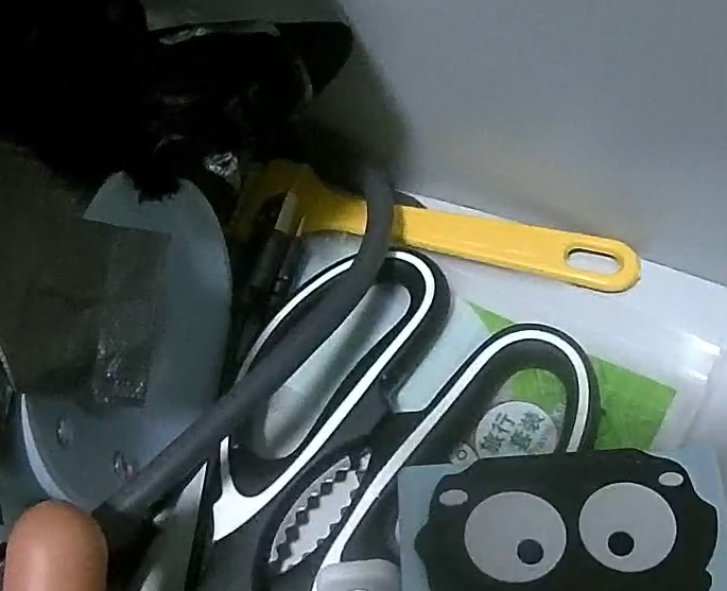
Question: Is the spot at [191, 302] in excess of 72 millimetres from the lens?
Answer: Yes.

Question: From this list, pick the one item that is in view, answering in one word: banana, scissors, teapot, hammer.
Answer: Scissors

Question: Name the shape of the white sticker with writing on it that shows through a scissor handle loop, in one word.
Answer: Round

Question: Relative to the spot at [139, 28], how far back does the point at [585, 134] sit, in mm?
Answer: 40 millimetres.

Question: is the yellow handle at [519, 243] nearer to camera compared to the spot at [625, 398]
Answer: No.

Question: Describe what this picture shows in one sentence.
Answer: A pair of black and white scissors lies in a white container with a long yellow handle, a dark grey cable, a green item and a black cartoon face with big eyes.

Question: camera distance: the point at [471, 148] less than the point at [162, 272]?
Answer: No.

